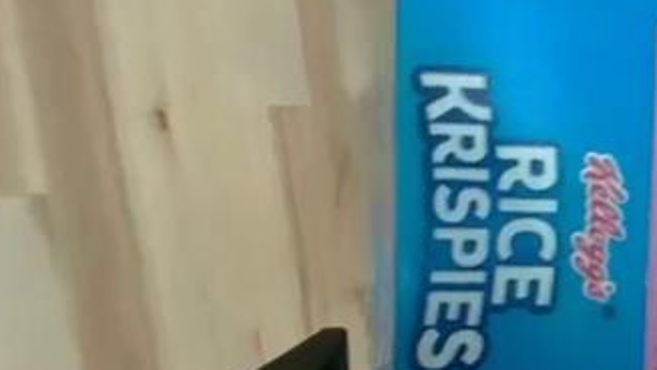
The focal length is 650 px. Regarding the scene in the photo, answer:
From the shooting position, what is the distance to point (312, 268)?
0.339 m

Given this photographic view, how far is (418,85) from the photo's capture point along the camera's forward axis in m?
0.076

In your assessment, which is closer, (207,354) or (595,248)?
(595,248)

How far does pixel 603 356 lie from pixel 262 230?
10.82 inches

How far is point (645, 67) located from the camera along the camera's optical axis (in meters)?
0.074

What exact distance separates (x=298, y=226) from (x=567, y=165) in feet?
0.886

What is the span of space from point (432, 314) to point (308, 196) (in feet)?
0.873

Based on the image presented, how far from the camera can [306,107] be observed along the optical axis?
1.115ft

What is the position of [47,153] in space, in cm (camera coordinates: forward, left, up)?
(33.9, 13.2, 1.3)

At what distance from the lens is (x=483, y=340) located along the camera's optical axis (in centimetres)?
7.3

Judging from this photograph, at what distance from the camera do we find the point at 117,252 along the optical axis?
0.339 meters

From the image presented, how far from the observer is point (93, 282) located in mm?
338

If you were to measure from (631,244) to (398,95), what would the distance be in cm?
3.3

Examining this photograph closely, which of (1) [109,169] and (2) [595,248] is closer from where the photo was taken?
(2) [595,248]

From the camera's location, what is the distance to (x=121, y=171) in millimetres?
339

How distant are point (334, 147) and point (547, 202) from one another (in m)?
0.268

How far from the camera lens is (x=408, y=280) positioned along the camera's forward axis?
75mm

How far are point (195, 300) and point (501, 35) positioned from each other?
0.942 ft

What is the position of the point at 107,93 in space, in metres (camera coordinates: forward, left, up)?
(0.340, 0.104, 0.043)

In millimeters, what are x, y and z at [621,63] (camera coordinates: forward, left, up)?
(74, -35, 15)
